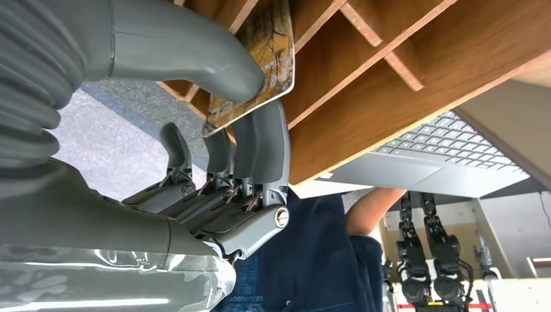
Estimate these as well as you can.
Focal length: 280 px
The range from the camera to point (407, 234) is one hundred ninety-one centimetres.
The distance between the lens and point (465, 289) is one hundred fifty-six centimetres.
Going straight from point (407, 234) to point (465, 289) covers forty-five centimetres.
